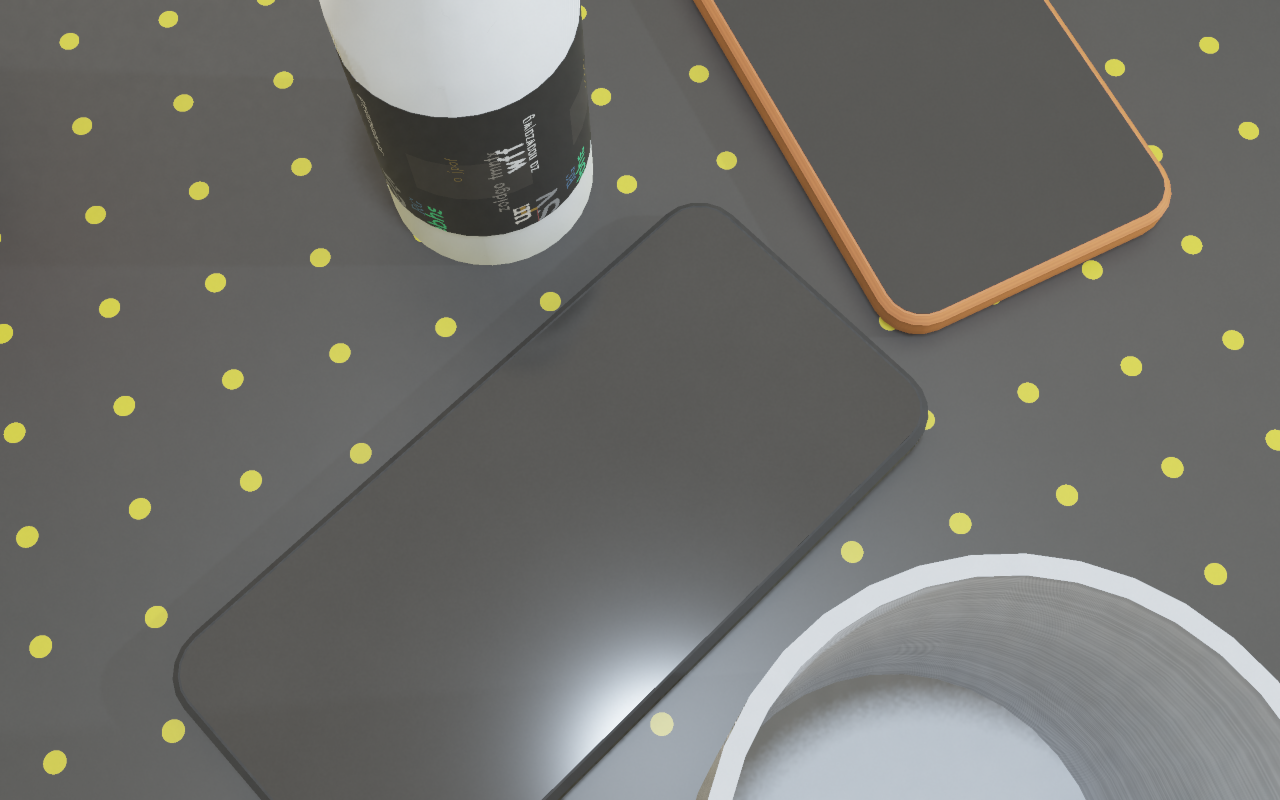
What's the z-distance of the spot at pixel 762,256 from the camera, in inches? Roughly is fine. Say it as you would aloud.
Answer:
Twelve inches.
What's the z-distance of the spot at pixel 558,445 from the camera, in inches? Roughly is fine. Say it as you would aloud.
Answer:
Eleven inches.
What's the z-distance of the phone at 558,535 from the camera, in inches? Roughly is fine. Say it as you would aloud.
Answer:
Eleven inches.
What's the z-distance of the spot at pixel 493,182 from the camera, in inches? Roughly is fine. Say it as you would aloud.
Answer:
Eleven inches.
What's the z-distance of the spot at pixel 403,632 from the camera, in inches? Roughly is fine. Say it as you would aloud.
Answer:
Eleven inches.
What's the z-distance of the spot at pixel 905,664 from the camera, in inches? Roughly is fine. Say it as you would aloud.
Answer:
Ten inches.
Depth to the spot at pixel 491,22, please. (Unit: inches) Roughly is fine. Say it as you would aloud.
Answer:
Nine inches.
